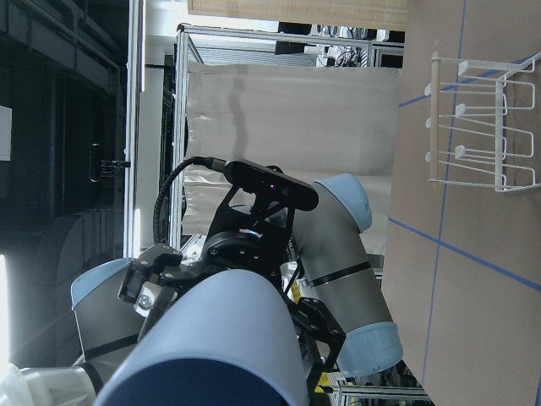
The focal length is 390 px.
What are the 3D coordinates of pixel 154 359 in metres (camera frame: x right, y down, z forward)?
(-0.039, 0.053, 0.131)

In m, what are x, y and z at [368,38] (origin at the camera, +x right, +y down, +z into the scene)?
(0.485, -0.813, 1.941)

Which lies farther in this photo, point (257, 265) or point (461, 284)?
point (461, 284)

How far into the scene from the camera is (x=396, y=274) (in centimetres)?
126.6

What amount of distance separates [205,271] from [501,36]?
81.3 cm

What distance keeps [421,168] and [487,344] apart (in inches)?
20.68

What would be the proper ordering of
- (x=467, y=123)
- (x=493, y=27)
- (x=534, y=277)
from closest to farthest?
(x=534, y=277)
(x=493, y=27)
(x=467, y=123)

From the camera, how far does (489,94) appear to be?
0.770 metres

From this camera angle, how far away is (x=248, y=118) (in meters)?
1.876

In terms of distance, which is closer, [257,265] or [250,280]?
[250,280]

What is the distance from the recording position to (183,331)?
0.476 feet

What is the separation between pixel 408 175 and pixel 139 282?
1073 millimetres

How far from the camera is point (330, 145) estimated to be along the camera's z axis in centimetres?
188.3

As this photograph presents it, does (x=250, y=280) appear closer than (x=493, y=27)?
Yes

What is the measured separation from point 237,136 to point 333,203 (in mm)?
1486

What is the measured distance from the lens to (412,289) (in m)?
1.145

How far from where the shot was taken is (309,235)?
43.8cm

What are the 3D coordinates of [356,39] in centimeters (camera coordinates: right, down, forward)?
(41.8, -79.3, 190.4)

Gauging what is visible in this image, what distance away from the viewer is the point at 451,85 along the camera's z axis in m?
0.983

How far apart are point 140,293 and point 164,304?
0.025 m

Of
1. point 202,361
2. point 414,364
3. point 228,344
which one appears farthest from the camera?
point 414,364

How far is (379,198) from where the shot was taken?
189.8 centimetres

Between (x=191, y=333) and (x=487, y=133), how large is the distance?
863 mm
